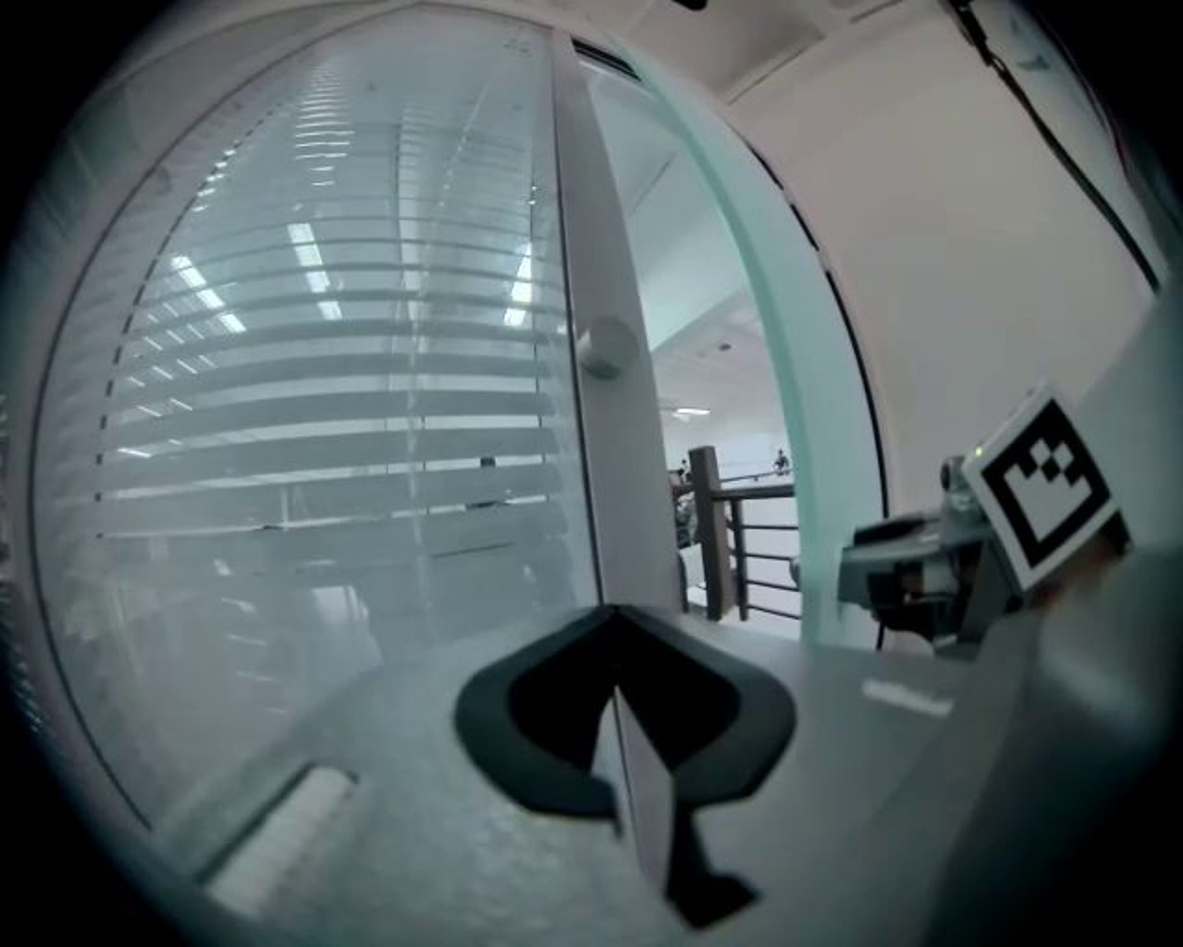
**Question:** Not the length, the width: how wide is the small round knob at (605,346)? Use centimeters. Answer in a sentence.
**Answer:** Edge to edge, the small round knob at (605,346) spans 2.7 centimeters.

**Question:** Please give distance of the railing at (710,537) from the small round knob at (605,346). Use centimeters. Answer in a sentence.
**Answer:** Between the railing at (710,537) and the small round knob at (605,346), the distance is 172.5 centimeters.

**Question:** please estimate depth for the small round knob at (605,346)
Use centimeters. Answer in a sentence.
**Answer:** In this image, the depth of the small round knob at (605,346) is roughly 12.4 centimeters.

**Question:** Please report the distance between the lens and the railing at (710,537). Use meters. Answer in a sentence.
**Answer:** In camera coordinates, the railing at (710,537) has a depth of 1.637 meters.

